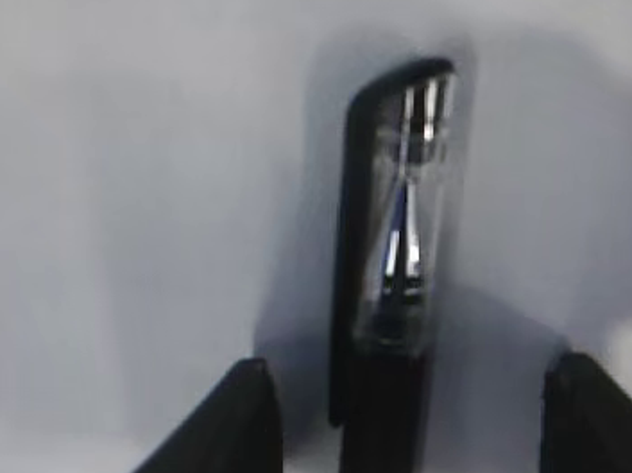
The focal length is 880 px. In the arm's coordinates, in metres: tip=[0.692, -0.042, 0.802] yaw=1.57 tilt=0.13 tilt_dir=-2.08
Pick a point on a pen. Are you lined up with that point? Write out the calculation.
Pen: at (396, 267)
Where the gripper would land: (404, 381)
Gap right in the image ≈ -0.001 m
Gap up in the image ≈ 0.018 m
Image right, in the arm's axes = (cos(yaw), sin(yaw)) = (cos(1.57), sin(1.57)) = (0.001, 1.000)
Image up, in the arm's axes = (-sin(yaw), cos(yaw)) = (-1.000, 0.001)
Move = gap right · image right + gap up · image up = -0.001 · (0.001, 1.000) + 0.018 · (-1.000, 0.001) = (-0.018, -0.001) m
Target = tip + move = (0.692, -0.042) + (-0.018, -0.001) = (0.674, -0.043) m
Length of the move = √((-0.018)² + (-0.001)²) = 0.018 m
Lined up (within 0.02 m)? 0.018 < 0.02, so yes
